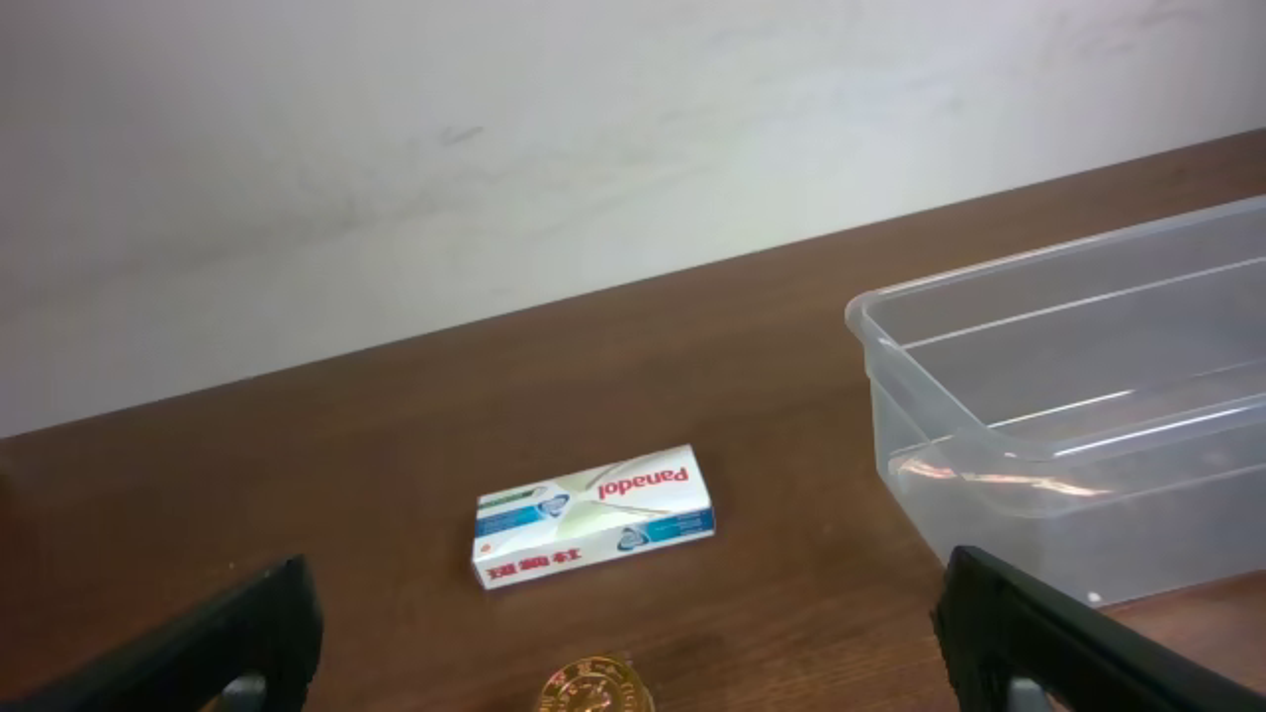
Query: teleop here, will the box at (618, 511) fit between the pads at 20 mm open? (Y/N)
Result: N.
Query: What's the as-the-crow-flies distance from the container at (1065, 358) to the box at (618, 511)? Measure in millimeters.
Result: 245 mm.
Query: The box at (618, 511) — real length? Measure in millimeters.
Result: 122 mm.
Query: i need the depth for the box at (618, 511)
Measure in millimeters.
Result: 326 mm.
